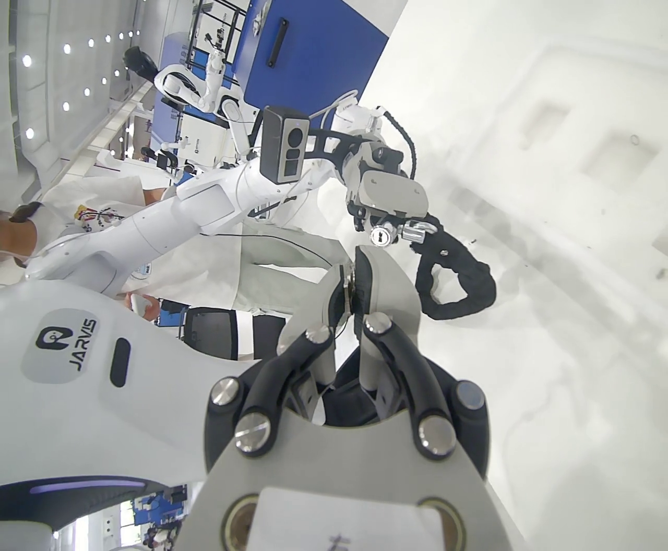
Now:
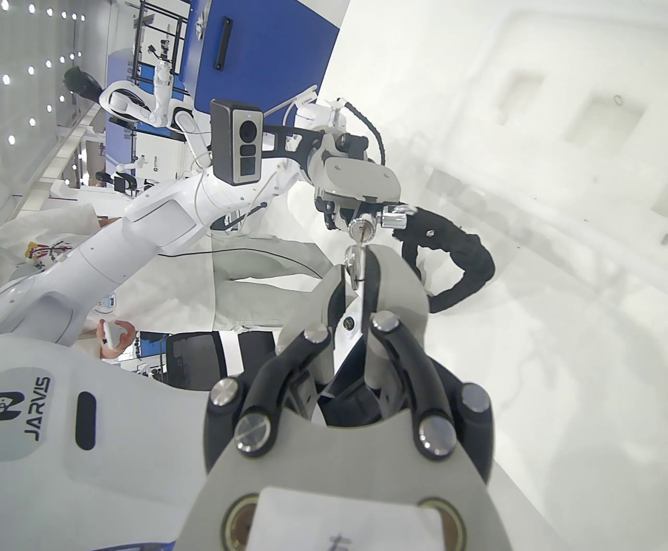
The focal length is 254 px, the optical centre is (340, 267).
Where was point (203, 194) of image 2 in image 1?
[244, 183]
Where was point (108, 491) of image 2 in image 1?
[130, 425]
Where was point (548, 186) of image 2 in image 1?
[560, 213]
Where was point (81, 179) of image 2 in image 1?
[126, 152]
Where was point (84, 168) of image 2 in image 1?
[130, 141]
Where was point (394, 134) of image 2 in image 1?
[430, 145]
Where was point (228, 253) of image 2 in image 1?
[256, 238]
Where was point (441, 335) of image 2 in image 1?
[445, 344]
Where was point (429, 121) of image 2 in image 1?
[461, 138]
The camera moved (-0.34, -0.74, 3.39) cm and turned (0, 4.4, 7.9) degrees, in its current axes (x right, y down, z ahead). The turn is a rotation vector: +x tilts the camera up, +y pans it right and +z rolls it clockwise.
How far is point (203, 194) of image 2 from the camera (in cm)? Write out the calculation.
In image 1: (244, 183)
Lens distortion: small
With the camera's turn undone = (244, 183) rotated by (0, -4.4, -7.9) degrees = (210, 196)
Parallax in x = 210 - 203 = 7 px, too small to triangulate
Estimated depth: about 39.9 cm
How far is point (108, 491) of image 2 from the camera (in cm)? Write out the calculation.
In image 1: (130, 425)
Lens distortion: too large to triangulate
Estimated depth: about 22.8 cm
